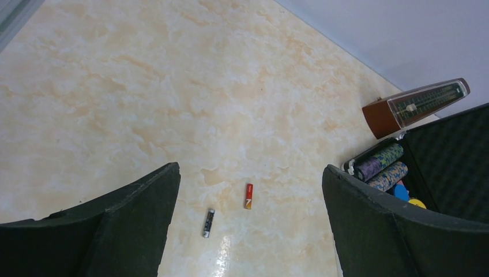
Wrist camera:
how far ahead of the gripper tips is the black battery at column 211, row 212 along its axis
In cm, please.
8.3
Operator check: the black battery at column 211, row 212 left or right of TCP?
left
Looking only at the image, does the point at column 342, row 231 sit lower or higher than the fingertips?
lower
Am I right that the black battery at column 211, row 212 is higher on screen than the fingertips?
no
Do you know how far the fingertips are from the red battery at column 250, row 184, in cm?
29.5
